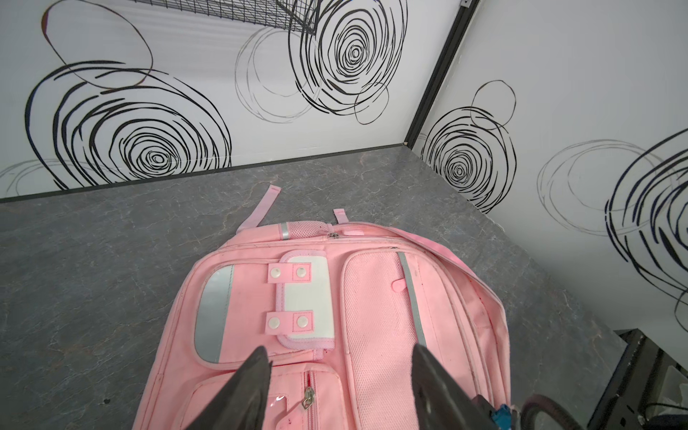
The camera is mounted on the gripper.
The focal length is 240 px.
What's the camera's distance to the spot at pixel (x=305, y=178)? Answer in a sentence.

The depth is 60.9 centimeters.

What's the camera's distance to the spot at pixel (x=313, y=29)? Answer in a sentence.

The depth is 51.3 centimeters.

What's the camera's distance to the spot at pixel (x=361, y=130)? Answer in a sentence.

The depth is 75.6 centimeters.

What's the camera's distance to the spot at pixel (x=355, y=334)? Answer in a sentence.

The depth is 28.1 centimeters.

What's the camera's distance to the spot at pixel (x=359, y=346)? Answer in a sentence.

The depth is 27.3 centimeters.

